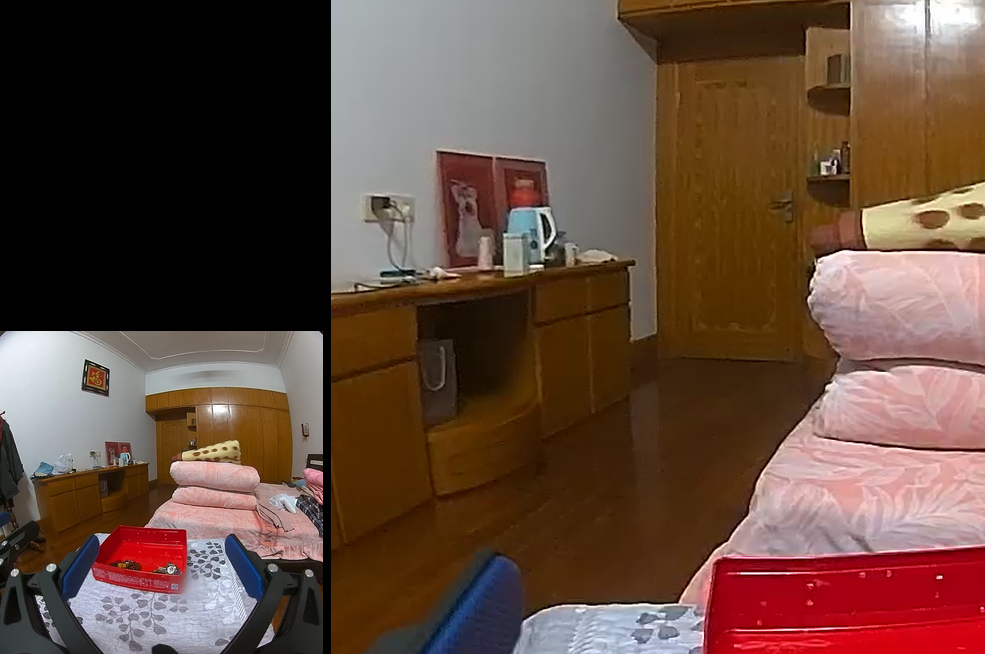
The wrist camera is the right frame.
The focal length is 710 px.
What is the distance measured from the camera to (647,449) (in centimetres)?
256.8

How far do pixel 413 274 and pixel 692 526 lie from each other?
50.10 inches

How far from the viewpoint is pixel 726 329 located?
168.10 inches

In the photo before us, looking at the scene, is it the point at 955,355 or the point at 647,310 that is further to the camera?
the point at 647,310

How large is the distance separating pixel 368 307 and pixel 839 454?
126.8 centimetres

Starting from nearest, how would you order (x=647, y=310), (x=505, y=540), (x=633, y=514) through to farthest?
(x=505, y=540)
(x=633, y=514)
(x=647, y=310)

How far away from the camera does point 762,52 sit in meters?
3.995

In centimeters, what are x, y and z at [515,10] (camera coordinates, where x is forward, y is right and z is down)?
(295.6, -70.0, -141.8)

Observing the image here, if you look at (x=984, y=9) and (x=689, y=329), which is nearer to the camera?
(x=984, y=9)

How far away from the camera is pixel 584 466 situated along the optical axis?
2375 millimetres

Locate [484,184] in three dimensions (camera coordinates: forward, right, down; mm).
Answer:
(2881, -743, -590)

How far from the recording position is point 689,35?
412.0cm

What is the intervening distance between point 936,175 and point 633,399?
1835 millimetres

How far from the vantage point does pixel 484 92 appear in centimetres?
283.0

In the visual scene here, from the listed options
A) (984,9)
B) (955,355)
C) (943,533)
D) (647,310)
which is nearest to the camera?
(943,533)

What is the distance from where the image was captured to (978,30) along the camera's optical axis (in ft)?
10.059

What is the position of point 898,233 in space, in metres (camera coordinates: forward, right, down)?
(1.114, 0.392, -0.156)

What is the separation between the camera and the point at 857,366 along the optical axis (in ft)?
3.848

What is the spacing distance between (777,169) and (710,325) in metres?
1.029

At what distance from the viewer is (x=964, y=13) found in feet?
10.108

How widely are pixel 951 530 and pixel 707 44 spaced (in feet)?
12.663

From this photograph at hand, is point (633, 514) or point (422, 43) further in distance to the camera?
point (422, 43)

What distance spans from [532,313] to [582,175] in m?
1.370
